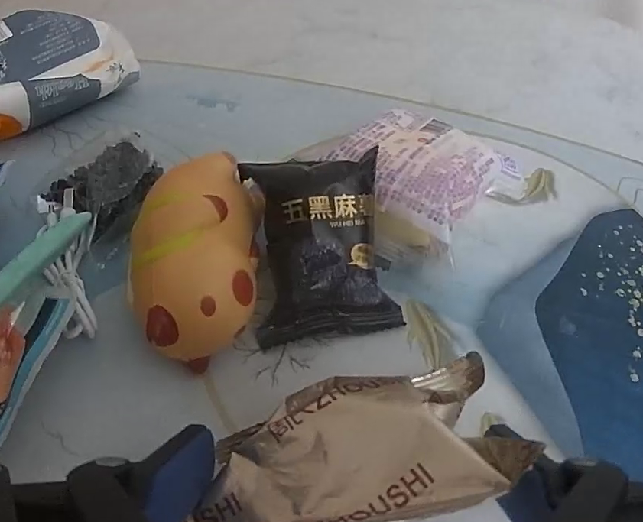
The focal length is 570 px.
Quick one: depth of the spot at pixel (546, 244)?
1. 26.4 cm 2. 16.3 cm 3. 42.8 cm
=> 1
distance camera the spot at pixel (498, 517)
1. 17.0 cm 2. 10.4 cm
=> 1
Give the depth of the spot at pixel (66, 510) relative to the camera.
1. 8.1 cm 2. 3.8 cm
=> 1
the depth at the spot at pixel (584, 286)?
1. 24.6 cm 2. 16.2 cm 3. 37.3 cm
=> 1
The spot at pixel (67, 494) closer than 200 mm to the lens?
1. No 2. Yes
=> 2
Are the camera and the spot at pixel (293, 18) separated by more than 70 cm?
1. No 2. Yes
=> 1
